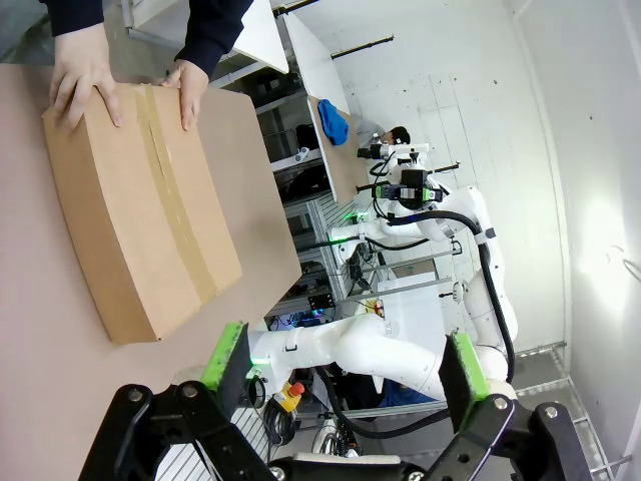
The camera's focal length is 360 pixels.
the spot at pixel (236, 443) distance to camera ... 75 millimeters.
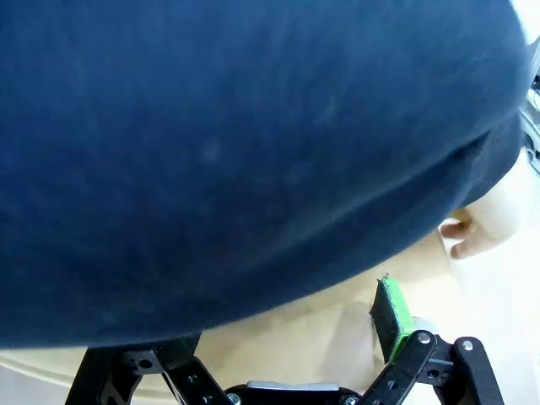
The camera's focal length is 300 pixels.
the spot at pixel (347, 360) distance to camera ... 156 millimeters.
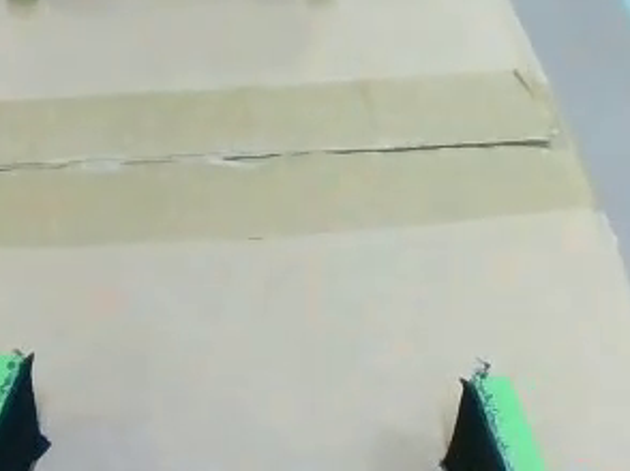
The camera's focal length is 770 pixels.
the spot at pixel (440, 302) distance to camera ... 181 millimeters.
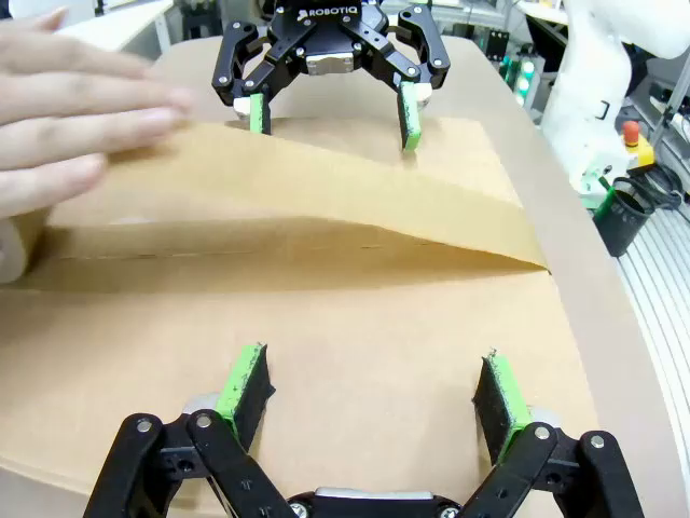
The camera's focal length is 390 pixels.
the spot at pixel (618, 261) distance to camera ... 480 millimeters.
